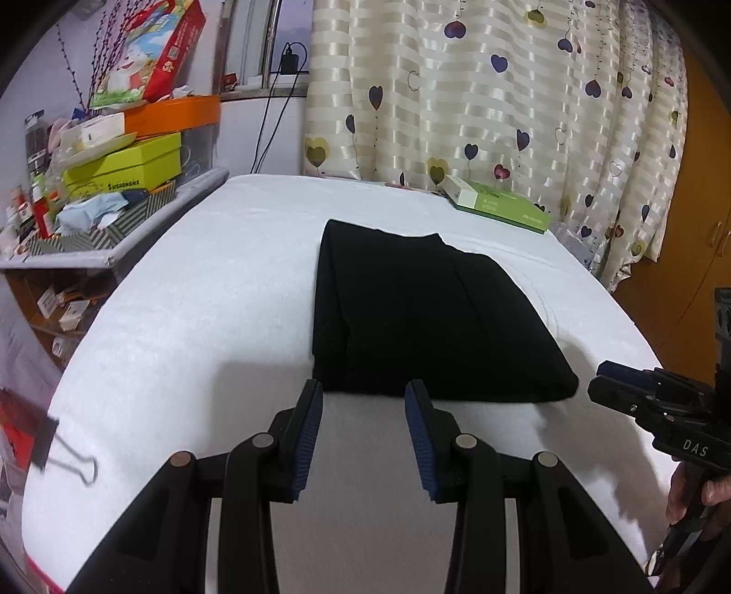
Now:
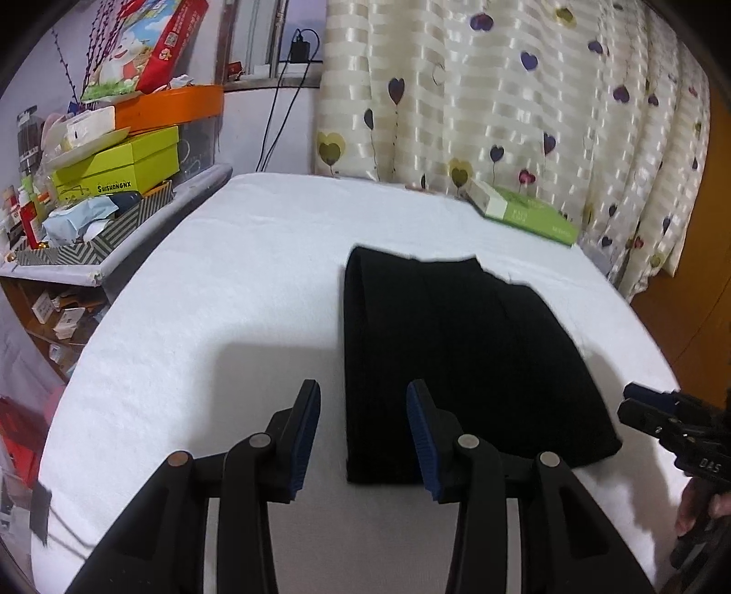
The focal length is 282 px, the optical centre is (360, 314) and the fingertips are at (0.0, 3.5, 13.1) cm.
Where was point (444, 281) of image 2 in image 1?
[406, 252]
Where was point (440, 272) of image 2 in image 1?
[402, 244]
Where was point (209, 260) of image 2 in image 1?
[209, 242]
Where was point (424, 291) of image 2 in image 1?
[385, 257]
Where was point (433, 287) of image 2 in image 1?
[395, 256]
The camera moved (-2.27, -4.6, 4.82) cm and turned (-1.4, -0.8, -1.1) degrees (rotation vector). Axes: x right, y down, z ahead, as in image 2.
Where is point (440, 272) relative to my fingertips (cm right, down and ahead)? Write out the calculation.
In image 1: (402, 244)
Lens distortion: small
Without the rotation = (402, 244) rotated by (1.4, 0.8, 1.1) degrees = (408, 237)
Shift in y = 237 - 272 = -35 px
Pixels from centre = 237 - 314 = -77 px
Depth = (focal length * move down - pixels from centre * move ahead) / shift = (282 * (-4.6) - (-77) * 4.82) / (-35) = (-1297.2 - (-371.14)) / (-35) = -926.06 / (-35) = 26.5 cm
Right of the camera: about 7.8 cm
Down from the camera: about -4.2 cm
Offset = (right, down, depth) - fingertips = (7.8, -4.2, 26.5) - (0.0, 3.5, 13.1) = (7.8, -7.7, 13.4) cm
If I closed now, would that point be between the fingertips? no
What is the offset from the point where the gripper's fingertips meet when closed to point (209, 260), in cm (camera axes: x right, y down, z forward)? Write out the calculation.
In image 1: (209, 242)
Lens distortion: too large to triangulate
Depth by eye: about 25.7 cm
Right of the camera: about -15.6 cm
Down from the camera: about -5.6 cm
Offset = (right, down, depth) - fingertips = (-15.6, -5.6, 25.7) - (0.0, 3.5, 13.1) = (-15.6, -9.1, 12.6) cm
If I closed now, would that point be between the fingertips? no
